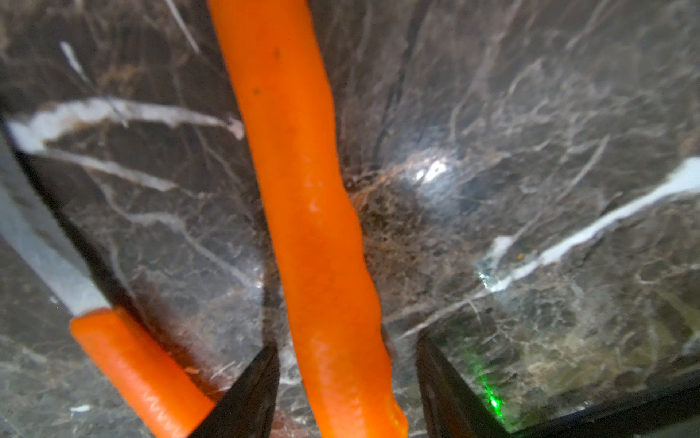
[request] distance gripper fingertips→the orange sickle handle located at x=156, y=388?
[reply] about 68 mm
